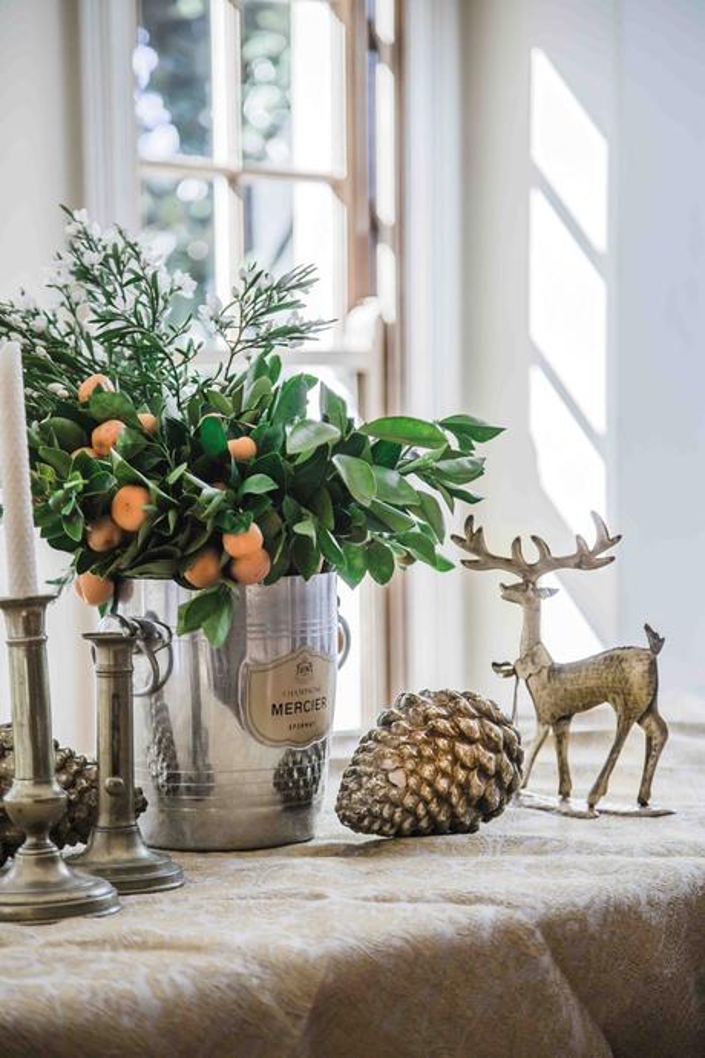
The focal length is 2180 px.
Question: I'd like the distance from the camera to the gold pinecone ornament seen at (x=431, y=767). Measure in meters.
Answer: 1.62 m

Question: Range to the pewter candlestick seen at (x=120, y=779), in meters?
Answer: 1.51 m

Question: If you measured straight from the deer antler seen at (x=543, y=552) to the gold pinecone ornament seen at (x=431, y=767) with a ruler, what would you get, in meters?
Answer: 0.25 m

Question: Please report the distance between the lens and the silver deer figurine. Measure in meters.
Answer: 1.76 m

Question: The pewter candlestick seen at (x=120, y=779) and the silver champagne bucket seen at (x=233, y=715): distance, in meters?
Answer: 0.12 m

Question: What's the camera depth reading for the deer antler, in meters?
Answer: 1.80 m

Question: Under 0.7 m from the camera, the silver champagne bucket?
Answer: no

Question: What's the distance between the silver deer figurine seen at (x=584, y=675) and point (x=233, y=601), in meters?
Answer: 0.33 m

